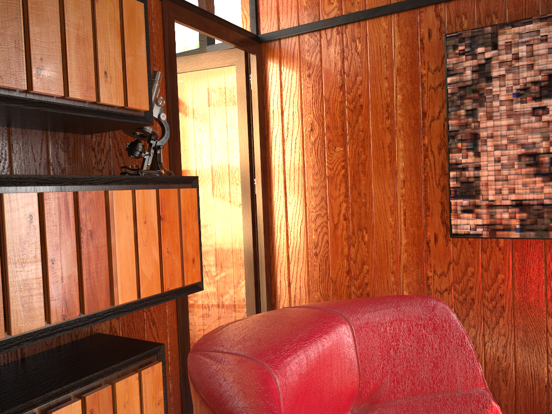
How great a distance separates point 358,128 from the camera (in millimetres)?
2300

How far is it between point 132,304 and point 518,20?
5.86 feet

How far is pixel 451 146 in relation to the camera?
2023 mm

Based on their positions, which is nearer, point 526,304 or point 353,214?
point 526,304

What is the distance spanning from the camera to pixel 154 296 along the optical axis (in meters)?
1.45

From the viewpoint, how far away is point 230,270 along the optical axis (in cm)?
263

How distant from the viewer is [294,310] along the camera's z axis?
0.76 metres

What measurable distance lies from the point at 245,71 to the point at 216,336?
2.09 m

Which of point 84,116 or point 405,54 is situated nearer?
point 84,116

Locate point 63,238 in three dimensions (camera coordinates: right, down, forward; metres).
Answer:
(-0.51, 0.08, 1.15)

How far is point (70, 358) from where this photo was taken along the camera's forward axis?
4.47ft

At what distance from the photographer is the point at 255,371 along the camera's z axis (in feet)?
1.69

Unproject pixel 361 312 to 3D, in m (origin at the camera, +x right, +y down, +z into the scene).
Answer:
(0.14, 0.17, 0.76)

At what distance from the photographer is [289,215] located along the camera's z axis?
2.52m

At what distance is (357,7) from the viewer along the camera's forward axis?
2.27m

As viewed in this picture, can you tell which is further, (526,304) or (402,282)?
(402,282)

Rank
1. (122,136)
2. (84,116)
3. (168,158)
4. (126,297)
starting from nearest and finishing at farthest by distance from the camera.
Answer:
(84,116), (126,297), (122,136), (168,158)

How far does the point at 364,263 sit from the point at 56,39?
1.66 meters

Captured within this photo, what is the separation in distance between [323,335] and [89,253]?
767 millimetres

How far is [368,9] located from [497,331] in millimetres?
1552

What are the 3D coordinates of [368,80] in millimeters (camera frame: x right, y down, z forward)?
(439, -602, 2268)

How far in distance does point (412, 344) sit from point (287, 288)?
179cm

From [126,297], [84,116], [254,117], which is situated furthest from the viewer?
[254,117]
